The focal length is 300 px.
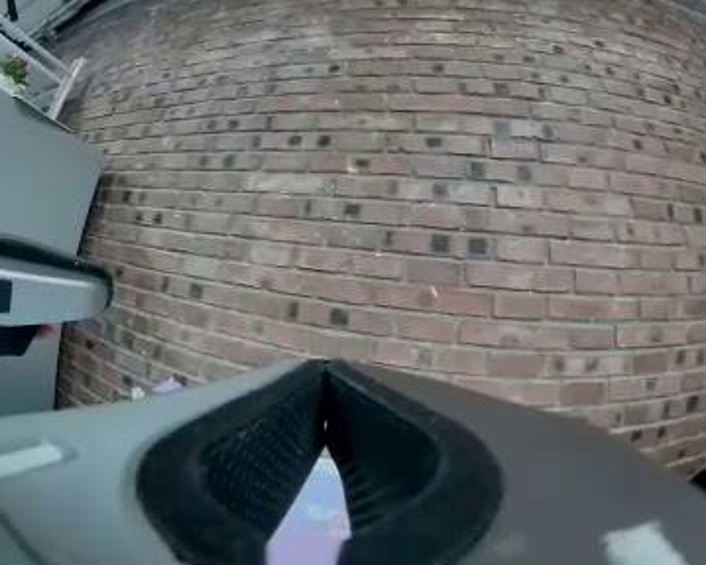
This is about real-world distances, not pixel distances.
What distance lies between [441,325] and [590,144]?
58.3cm

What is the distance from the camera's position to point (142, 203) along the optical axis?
0.734m

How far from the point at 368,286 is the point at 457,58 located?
65.4cm

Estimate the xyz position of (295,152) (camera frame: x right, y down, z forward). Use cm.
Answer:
(-14.1, -32.0, 67.9)

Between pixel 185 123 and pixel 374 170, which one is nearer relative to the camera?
pixel 374 170

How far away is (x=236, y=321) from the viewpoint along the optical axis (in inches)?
26.41

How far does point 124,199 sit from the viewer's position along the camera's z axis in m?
0.745

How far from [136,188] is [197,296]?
42.2 centimetres

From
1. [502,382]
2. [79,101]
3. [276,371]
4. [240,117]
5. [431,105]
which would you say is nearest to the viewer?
[276,371]

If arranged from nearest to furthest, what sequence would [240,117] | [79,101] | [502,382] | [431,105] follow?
[502,382]
[431,105]
[240,117]
[79,101]

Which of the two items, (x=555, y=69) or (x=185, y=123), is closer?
(x=555, y=69)

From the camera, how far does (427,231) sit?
630mm

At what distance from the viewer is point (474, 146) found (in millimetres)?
625

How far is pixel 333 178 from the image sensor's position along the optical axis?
66.2 centimetres

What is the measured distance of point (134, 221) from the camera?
0.733 metres

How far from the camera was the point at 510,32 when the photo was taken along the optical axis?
0.624 m

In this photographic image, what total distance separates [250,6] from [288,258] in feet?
3.162

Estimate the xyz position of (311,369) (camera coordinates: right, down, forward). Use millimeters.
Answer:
(-15, 32, 111)

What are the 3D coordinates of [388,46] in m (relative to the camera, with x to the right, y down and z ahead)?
(0.115, -0.652, 0.667)

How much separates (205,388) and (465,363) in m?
0.603

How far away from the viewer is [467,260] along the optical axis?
2.024 ft

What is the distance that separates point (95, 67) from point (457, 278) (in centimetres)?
172.4

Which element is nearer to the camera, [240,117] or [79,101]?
[240,117]
